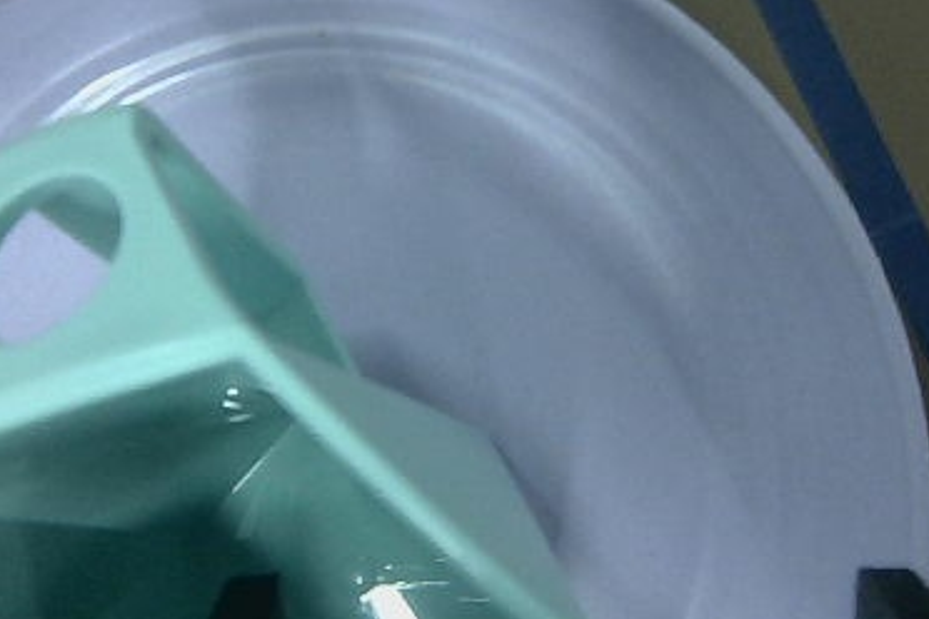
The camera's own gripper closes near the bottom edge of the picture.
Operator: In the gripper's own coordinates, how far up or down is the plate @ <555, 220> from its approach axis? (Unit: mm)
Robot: The gripper should go 49 mm up.
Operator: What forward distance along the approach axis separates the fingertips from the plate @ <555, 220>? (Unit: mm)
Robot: 47 mm or so.
